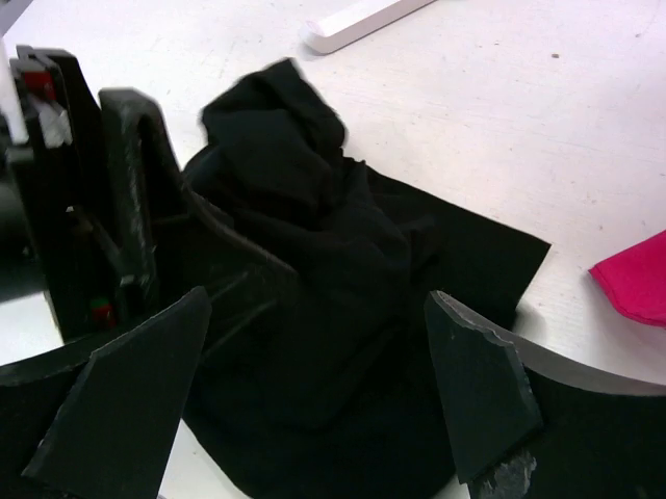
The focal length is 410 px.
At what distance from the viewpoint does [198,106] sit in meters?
0.449

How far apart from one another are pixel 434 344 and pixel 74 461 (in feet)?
0.344

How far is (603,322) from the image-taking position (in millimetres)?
290

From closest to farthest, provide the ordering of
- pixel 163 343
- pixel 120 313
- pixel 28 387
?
pixel 28 387 < pixel 163 343 < pixel 120 313

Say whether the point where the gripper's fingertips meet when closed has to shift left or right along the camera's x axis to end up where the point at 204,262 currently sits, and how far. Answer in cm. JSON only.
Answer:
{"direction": "left", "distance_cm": 4.3}

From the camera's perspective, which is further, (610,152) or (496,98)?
(496,98)

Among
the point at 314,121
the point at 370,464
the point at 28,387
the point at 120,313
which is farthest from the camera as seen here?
the point at 314,121

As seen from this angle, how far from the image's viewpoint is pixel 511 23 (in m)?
0.409

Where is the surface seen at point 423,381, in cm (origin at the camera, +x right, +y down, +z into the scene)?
(6.5, 9.0, 29.3)

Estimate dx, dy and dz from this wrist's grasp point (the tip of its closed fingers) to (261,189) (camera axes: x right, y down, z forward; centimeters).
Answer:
(-3.8, -5.7, 10.1)

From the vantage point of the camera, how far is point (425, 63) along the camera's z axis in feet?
1.347

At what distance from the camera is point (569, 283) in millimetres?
304

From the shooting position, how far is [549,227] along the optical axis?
32.3cm

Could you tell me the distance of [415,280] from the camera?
0.323m

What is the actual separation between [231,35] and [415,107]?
0.824ft

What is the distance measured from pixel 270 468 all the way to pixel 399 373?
0.370ft

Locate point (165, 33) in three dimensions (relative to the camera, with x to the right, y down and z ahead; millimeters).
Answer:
(-211, -280, 508)

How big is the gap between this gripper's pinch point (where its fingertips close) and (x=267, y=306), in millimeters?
48

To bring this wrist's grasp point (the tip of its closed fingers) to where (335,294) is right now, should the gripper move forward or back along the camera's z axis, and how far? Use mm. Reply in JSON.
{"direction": "forward", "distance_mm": 128}

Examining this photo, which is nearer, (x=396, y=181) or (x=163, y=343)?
(x=163, y=343)

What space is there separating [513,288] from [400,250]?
9.7cm

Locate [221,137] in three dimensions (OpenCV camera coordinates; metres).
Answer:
(-0.070, -0.073, 0.252)

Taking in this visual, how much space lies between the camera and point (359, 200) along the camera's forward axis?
1.016 feet

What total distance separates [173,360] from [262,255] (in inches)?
2.67

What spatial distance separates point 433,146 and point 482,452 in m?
0.318

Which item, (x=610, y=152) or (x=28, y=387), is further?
(x=610, y=152)

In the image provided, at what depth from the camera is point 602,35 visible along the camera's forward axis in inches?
15.08
